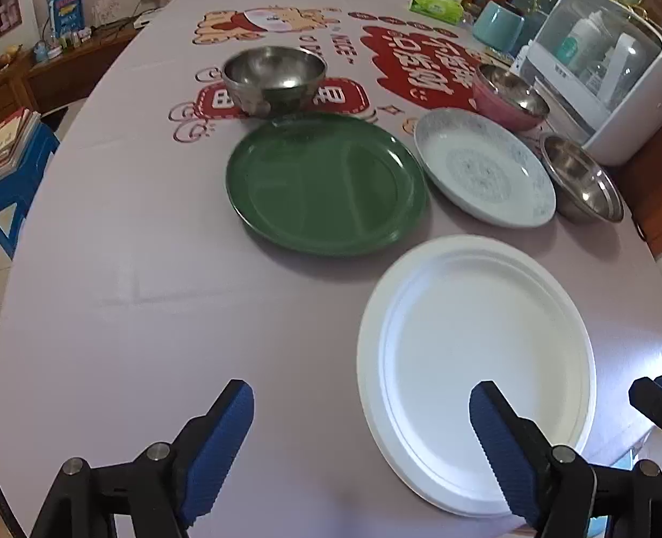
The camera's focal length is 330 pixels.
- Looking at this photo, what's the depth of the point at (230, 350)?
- Roughly 216 mm from the viewpoint.
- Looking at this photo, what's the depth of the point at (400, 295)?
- Roughly 233 mm from the viewpoint.
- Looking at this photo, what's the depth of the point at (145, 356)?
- Roughly 204 mm from the viewpoint.
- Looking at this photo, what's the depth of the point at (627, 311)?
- Roughly 288 mm from the viewpoint.
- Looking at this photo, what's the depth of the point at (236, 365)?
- Roughly 211 mm from the viewpoint.
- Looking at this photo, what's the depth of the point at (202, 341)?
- Roughly 216 mm from the viewpoint.
